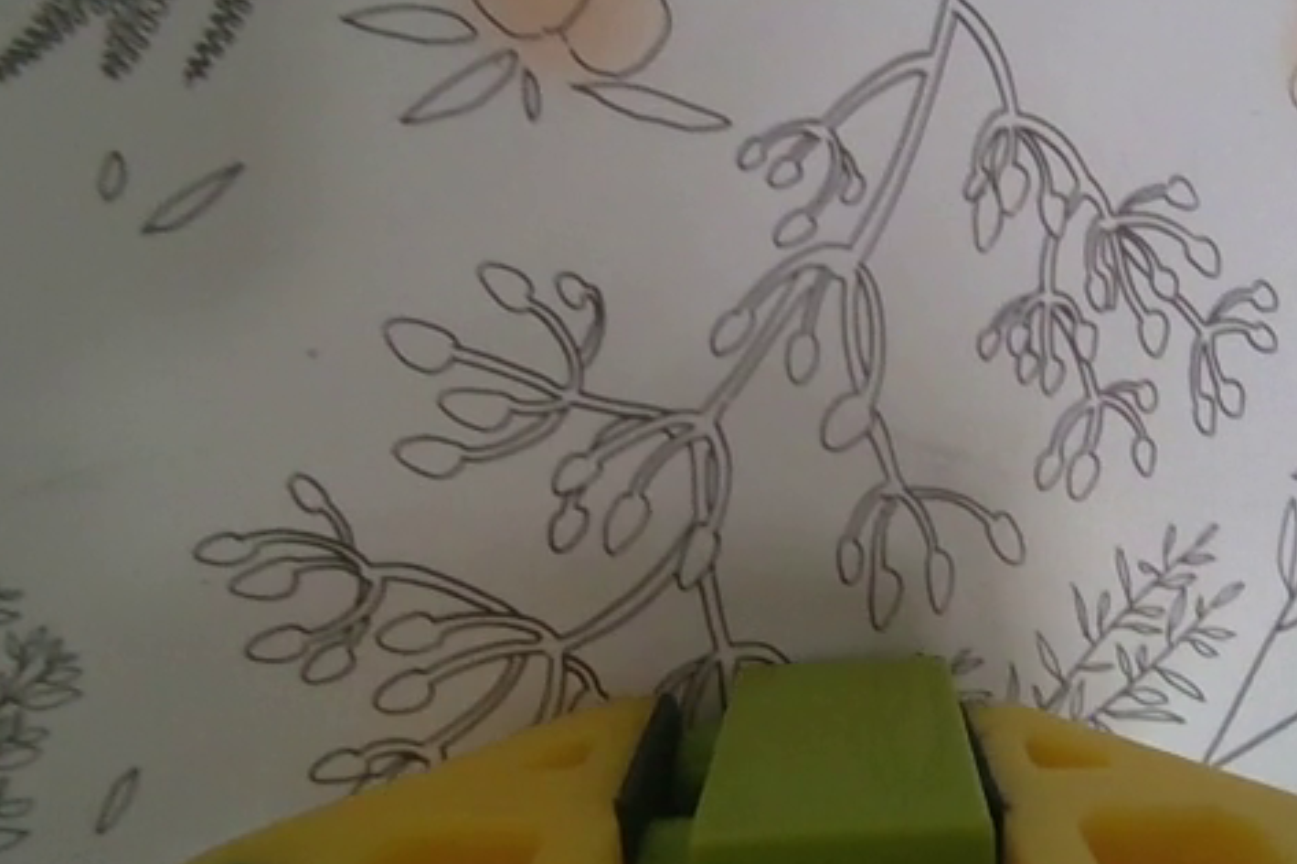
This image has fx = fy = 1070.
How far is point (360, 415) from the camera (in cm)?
9.0
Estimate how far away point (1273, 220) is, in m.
0.107
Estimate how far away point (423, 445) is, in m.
0.091
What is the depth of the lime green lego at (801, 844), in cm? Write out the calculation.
Real size ≈ 2.0 cm
Edges: (691, 850), (994, 834)
Size in pixels = √((994 − 691)² + (850 − 834)²) = 303 px
Depth = focal length × real size ÷ size in pixels = 1070 × 2.0 ÷ 303 = 7.1 cm
